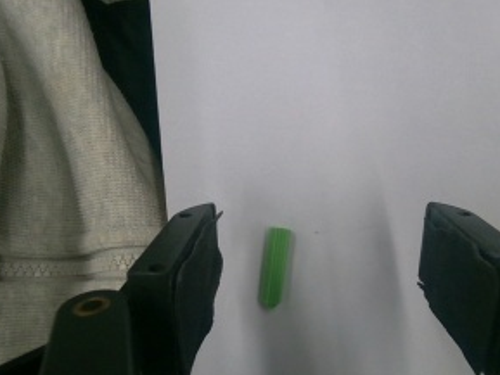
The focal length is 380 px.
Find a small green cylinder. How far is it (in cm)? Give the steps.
Pixel: (275, 266)
Edge pixels: (269, 309), (281, 229)
Apparent span = √((281 - 269)² + (309 - 229)²) = 81 px
True span ≈ 2.6 cm
Distance = focal length × true span / apparent span = 380 × 2.6 / 81 = 12.2 cm
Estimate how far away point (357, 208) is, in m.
0.124
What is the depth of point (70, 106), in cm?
15.5
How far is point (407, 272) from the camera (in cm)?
12.1
